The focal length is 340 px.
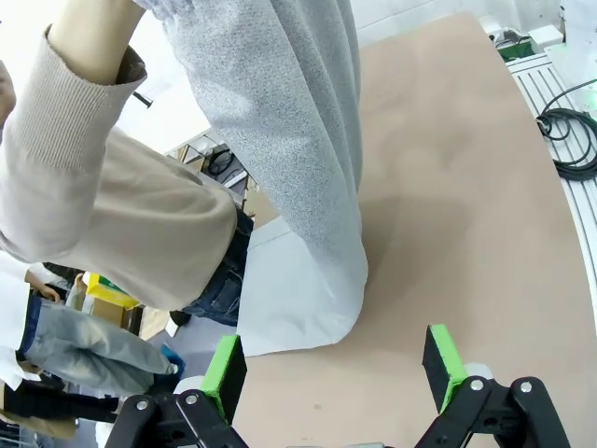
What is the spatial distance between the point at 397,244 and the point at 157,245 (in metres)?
0.430

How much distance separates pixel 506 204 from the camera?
1.394 feet

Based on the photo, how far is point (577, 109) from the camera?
0.507 metres

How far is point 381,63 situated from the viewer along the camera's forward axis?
717 mm

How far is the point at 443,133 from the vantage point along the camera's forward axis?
1.772 feet

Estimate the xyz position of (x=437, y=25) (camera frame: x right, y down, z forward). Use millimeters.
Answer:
(337, -486, 659)

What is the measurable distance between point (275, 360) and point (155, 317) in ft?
6.977

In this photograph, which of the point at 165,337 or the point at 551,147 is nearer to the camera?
the point at 551,147

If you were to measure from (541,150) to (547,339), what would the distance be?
11.15 inches

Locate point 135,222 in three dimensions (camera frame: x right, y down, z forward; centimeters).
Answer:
(-29.1, -0.9, 55.7)

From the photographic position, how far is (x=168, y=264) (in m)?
0.627

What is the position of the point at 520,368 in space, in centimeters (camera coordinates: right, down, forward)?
(27.6, 17.4, 32.6)

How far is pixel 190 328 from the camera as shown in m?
2.015

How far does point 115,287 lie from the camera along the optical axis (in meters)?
2.333

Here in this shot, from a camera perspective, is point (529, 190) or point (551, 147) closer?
point (529, 190)

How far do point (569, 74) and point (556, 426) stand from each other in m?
0.820

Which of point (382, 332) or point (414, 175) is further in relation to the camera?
point (414, 175)

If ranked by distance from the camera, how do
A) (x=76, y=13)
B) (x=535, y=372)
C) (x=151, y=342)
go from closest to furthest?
(x=76, y=13) → (x=535, y=372) → (x=151, y=342)

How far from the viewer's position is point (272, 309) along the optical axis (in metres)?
0.595

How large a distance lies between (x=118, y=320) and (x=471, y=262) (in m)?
2.830

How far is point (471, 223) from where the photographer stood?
0.449 metres

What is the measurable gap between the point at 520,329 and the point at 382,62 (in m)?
0.642

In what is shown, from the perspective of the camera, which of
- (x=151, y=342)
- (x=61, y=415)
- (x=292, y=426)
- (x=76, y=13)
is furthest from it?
(x=151, y=342)
